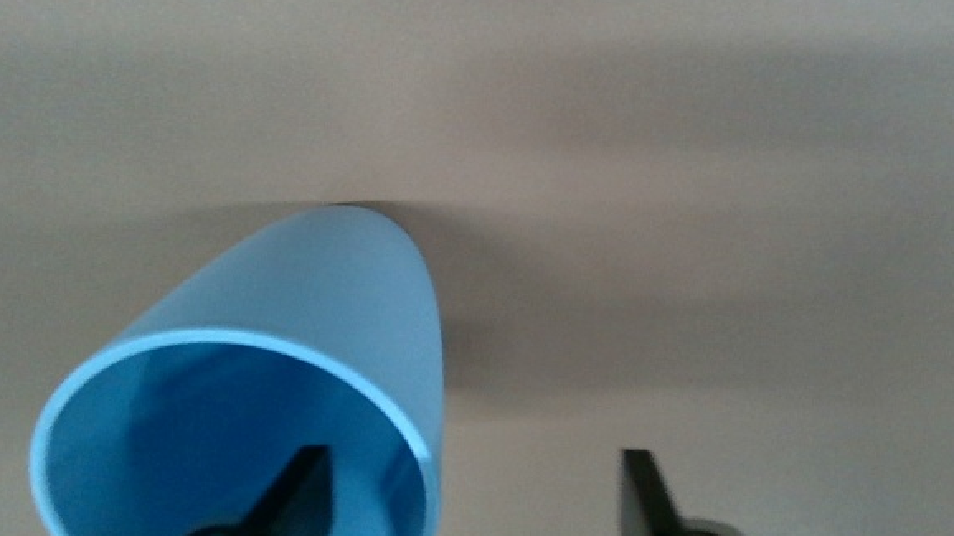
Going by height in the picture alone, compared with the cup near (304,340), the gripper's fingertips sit lower.
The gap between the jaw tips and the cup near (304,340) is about 2.8 in.
